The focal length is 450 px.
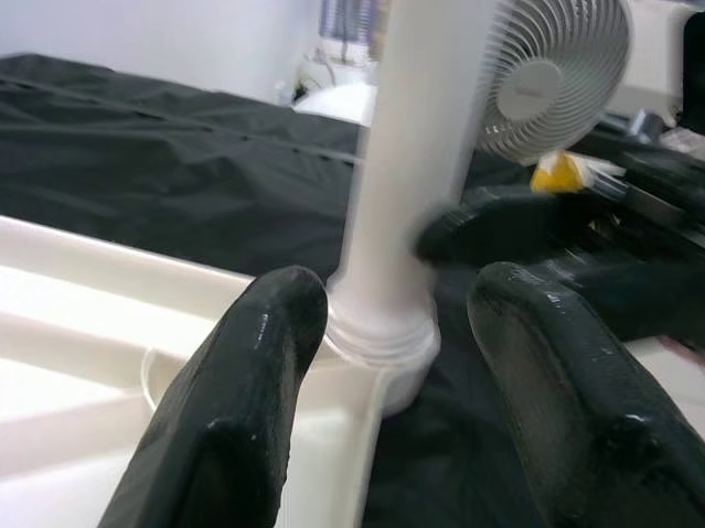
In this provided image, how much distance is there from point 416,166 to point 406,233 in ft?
0.085

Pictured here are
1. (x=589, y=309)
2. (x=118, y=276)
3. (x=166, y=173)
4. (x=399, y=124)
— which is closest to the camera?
(x=589, y=309)

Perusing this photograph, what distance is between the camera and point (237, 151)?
0.393 m

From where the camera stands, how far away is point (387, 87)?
164mm

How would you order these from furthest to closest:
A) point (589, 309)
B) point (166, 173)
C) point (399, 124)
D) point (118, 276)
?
point (166, 173), point (118, 276), point (399, 124), point (589, 309)

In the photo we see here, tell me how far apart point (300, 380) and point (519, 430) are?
0.041 m

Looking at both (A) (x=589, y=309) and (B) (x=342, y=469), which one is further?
(B) (x=342, y=469)

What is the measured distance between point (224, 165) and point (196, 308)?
0.598 ft

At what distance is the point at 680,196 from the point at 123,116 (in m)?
0.443

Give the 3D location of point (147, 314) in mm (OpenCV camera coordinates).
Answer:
(-101, 25, 220)

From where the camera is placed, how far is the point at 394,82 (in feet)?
0.530

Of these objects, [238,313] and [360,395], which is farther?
[360,395]

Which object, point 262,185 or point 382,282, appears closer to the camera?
point 382,282

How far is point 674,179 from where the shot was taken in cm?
15.2

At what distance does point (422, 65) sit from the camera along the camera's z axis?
15.6 centimetres

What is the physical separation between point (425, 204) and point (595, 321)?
0.109 metres

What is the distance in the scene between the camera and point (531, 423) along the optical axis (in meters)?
0.072

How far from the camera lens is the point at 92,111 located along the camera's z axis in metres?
0.427

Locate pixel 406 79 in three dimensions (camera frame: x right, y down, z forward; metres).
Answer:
(0.019, -0.065, 0.159)

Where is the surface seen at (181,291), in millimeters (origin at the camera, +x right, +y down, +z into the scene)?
(-86, 14, 225)

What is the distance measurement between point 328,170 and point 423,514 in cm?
28.8

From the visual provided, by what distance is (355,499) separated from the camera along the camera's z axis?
164 millimetres

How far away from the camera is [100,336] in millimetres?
204
